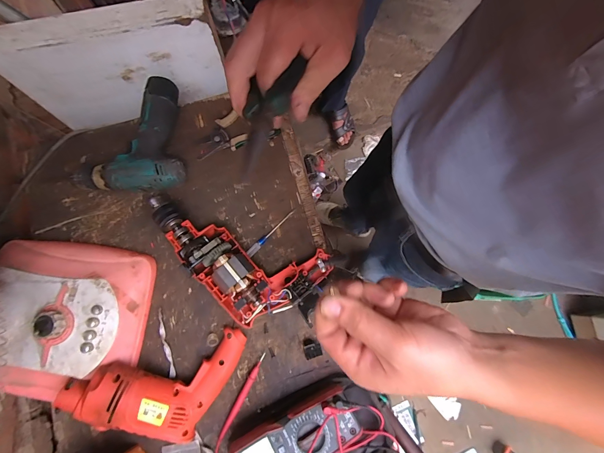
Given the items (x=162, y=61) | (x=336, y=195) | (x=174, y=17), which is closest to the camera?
(x=174, y=17)

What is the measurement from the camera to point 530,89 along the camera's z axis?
254mm

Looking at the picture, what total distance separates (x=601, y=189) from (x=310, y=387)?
17.25 inches

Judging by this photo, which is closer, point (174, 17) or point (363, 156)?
point (174, 17)

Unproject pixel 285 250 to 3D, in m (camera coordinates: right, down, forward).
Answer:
(-0.028, 0.042, 0.519)

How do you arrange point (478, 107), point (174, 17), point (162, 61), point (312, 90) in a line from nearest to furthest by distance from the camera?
point (312, 90)
point (478, 107)
point (174, 17)
point (162, 61)

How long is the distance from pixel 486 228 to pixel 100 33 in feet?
2.048

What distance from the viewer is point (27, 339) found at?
1.429 ft

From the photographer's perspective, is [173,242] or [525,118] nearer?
[525,118]

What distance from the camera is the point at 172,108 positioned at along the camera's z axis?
1.747ft

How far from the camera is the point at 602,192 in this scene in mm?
203

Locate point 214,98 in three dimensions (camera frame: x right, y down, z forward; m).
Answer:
(-0.166, -0.242, 0.563)

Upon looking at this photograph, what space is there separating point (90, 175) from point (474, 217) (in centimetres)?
57.7

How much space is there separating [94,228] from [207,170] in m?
0.223

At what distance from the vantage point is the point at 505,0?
0.981ft

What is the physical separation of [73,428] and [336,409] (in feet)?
1.369

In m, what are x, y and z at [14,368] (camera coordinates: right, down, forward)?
(-0.413, 0.204, 0.427)

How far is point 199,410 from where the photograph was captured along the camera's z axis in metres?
0.453

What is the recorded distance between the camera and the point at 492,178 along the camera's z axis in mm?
299

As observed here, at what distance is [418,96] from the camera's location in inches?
17.05

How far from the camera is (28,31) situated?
1.557ft

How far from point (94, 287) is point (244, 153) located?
1.062ft

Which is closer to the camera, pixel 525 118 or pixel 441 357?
pixel 441 357
